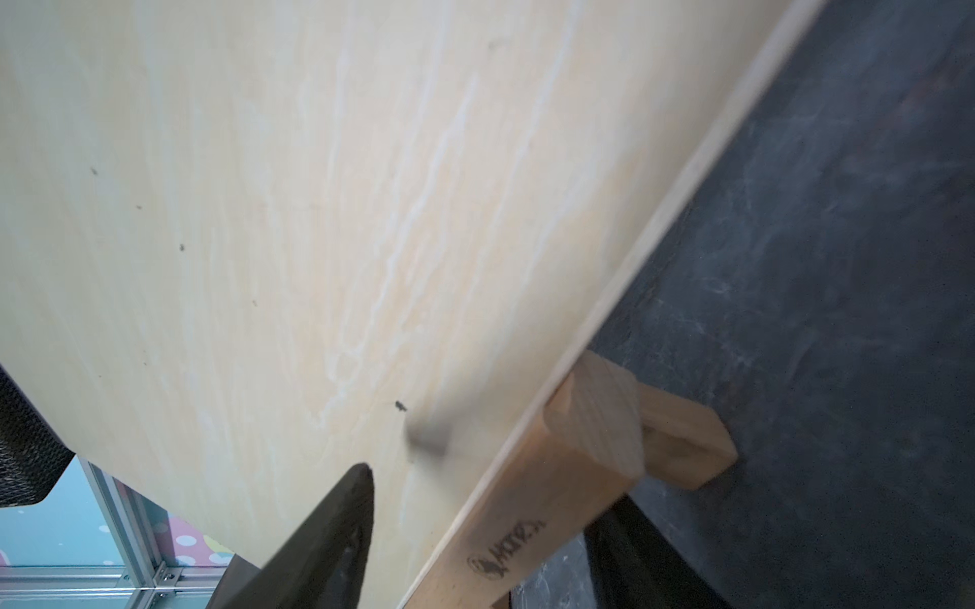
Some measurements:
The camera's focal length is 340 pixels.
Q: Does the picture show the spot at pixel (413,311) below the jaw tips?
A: no
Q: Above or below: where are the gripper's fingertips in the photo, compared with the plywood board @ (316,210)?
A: below
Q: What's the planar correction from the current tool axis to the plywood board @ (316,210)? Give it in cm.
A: left by 3.4 centimetres, then up by 7.1 centimetres
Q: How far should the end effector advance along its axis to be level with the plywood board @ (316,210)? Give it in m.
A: 0.006 metres
